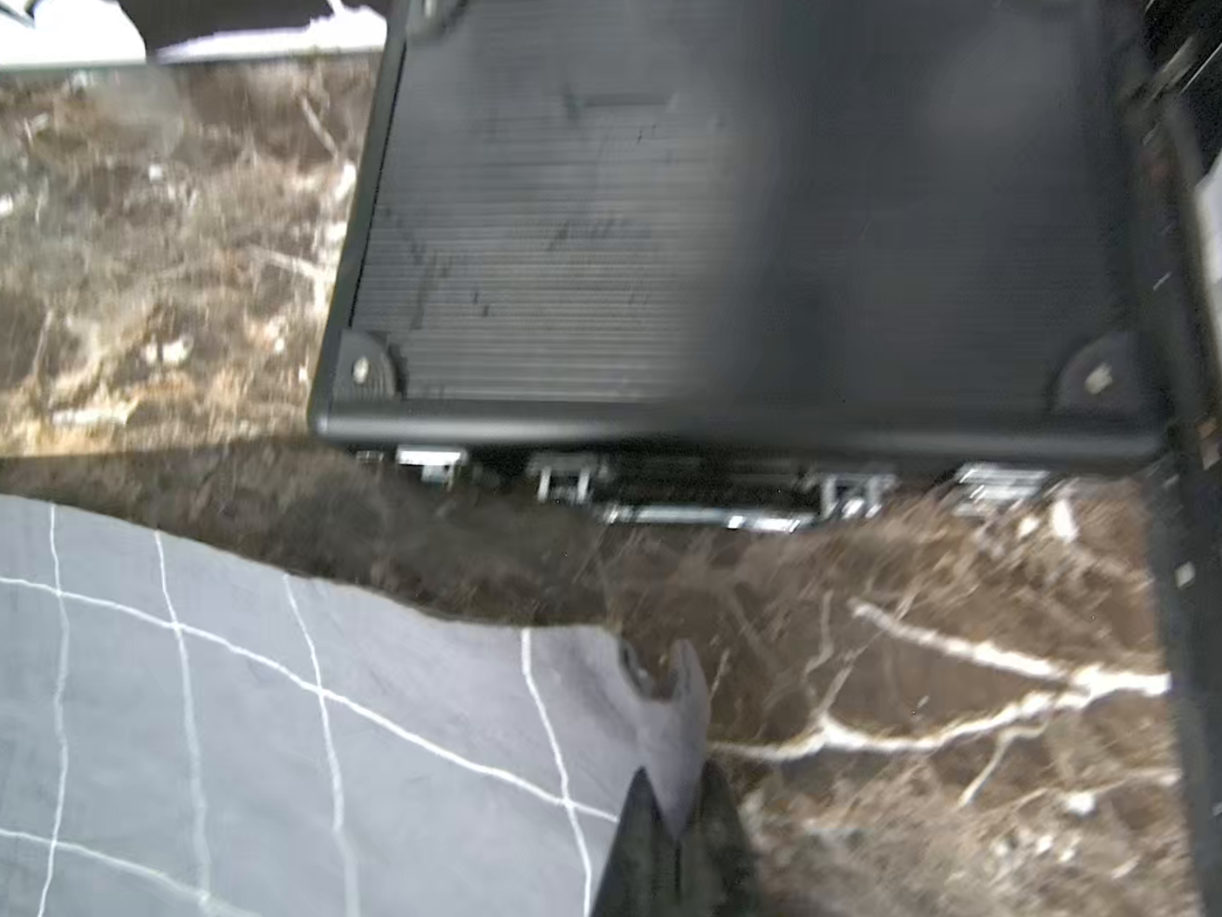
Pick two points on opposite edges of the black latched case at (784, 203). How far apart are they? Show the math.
Physical size ≈ 30.2 cm
Opposite edges: (355, 203), (1139, 203)
Size in pixels = 1139 - 355 = 784 px
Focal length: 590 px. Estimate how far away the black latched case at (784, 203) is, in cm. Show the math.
Distance from the camera = focal length × physical size / size in pixels = 590 × 30.2 / 784 = 22.7 cm
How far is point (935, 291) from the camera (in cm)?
21.0
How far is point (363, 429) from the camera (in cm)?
21.9
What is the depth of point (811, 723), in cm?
23.3
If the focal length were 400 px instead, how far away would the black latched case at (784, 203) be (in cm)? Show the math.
Distance from the camera = focal length × physical size / size in pixels = 400 × 30.2 / 784 = 15.4 cm
